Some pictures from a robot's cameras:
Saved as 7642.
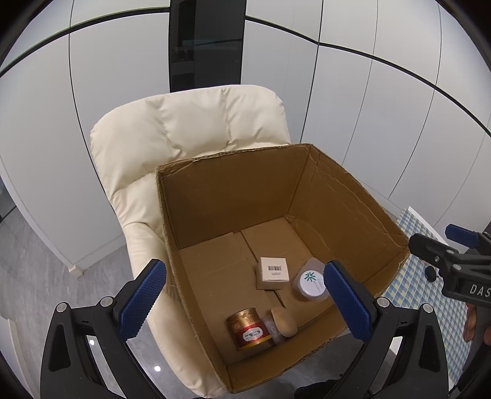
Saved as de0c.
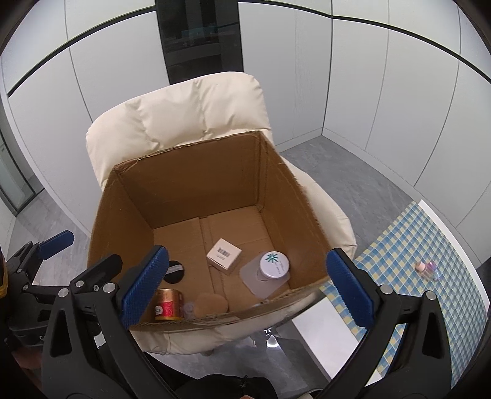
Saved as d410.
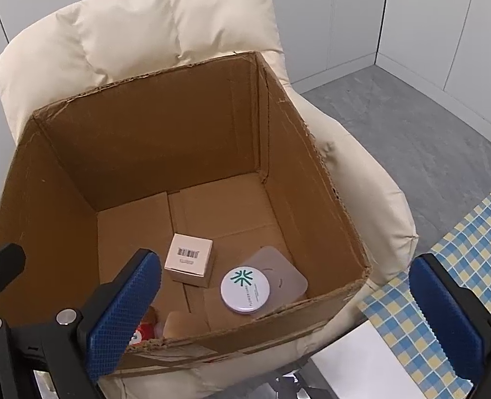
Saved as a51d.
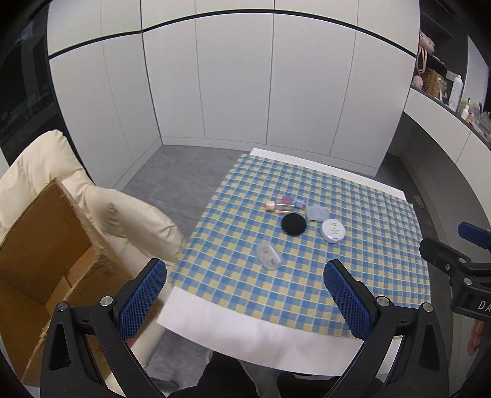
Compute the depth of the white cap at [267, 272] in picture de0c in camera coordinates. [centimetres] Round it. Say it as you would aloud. thirty-three centimetres
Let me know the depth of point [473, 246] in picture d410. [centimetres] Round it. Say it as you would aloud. thirty-three centimetres
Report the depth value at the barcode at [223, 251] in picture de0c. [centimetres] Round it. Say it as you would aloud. thirty-six centimetres
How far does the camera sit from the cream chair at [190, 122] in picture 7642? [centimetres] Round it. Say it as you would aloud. forty centimetres
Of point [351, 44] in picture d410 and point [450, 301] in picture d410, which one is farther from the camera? point [351, 44] in picture d410
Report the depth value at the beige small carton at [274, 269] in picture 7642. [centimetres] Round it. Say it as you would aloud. thirty-four centimetres
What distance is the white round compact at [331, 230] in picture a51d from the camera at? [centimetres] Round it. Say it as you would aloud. thirty-five centimetres
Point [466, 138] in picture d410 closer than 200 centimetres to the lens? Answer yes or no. yes
